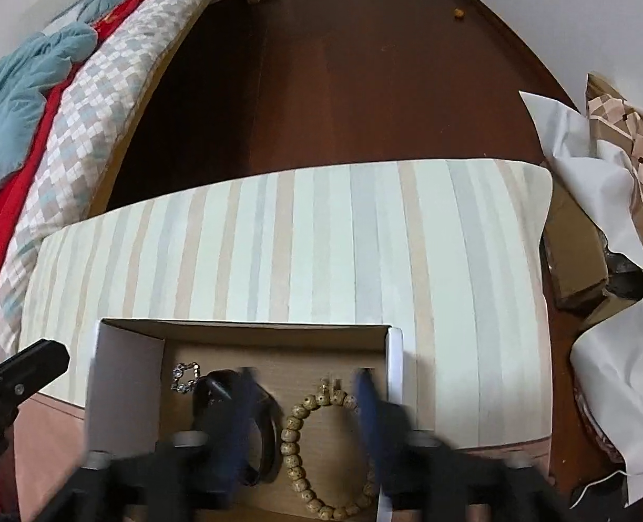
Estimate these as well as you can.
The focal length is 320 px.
How much distance separates the camera from pixel (x=314, y=466)?
A: 27 inches
B: 13 inches
C: 7 inches
C
Could you estimate how far pixel (x=504, y=354) is from the camera?
A: 7 inches
B: 10 inches
A
What is the depth value of pixel (x=295, y=325)?
A: 3 inches
B: 6 inches
B
I'd like to know the distance between pixel (x=504, y=354) and pixel (x=314, y=466).
A: 5 inches
B: 10 inches
A
Say which is more distant from the camera: pixel (x=172, y=415) or pixel (x=229, y=70).
A: pixel (x=229, y=70)
B: pixel (x=172, y=415)
A
Tell me how far into the scene pixel (x=288, y=102) sits, measured from the camera.
A: 38 inches
B: 79 inches
A
How much distance separates the camera from pixel (x=471, y=71)?
A: 17 inches
B: 34 inches
B
Length of the straight line joining pixel (x=471, y=71) and pixel (x=229, y=70)?
A: 37 inches
B: 60 inches
A
